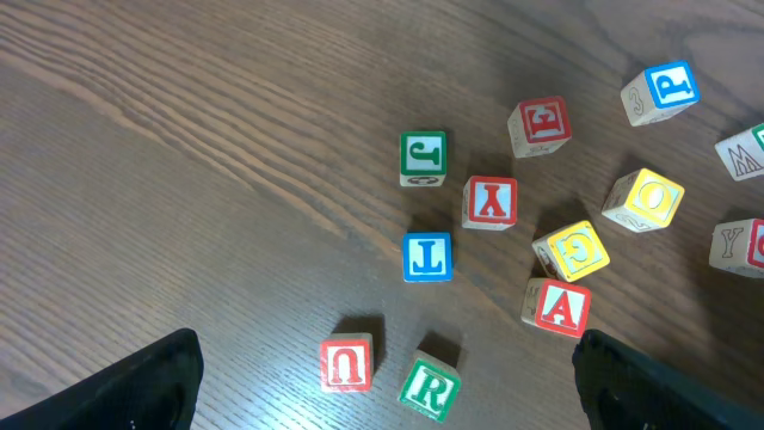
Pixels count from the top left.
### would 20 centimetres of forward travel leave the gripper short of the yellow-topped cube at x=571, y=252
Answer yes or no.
no

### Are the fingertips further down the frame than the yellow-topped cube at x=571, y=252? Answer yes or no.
Yes.

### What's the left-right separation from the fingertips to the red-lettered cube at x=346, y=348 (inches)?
Maybe 0.9 inches to the left.

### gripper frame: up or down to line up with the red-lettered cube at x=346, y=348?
To aim directly at the red-lettered cube at x=346, y=348, the end effector must shift, in its own frame, down.

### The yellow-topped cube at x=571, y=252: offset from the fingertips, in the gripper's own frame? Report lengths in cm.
It's 11.6 centimetres to the right, 5.3 centimetres down and 13.4 centimetres forward in the gripper's frame.

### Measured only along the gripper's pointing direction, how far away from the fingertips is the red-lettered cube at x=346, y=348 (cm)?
Still 10.5 centimetres.

